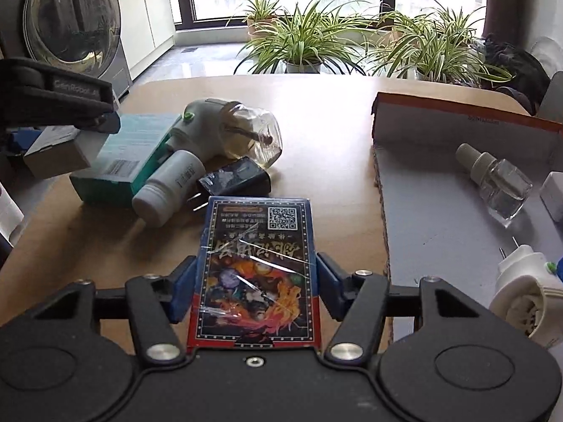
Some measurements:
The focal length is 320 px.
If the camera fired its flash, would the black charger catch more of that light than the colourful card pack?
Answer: no
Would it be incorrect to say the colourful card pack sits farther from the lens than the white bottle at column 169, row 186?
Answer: yes
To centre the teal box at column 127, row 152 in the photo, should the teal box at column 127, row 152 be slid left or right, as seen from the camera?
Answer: right
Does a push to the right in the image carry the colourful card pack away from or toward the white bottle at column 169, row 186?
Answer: away from
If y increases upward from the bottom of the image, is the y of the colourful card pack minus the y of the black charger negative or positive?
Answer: negative
